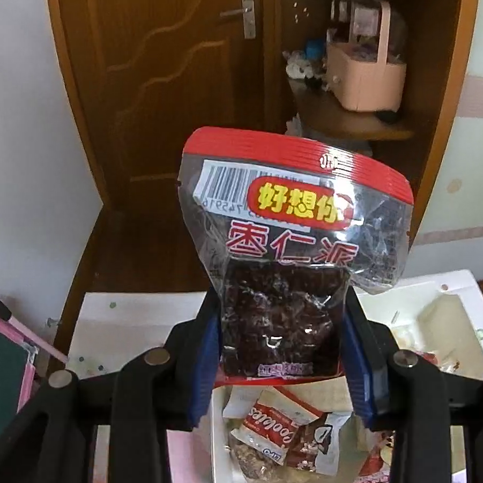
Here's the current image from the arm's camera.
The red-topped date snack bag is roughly 3 inches across.
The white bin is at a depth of 10 inches.
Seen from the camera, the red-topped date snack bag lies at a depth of 4 inches.
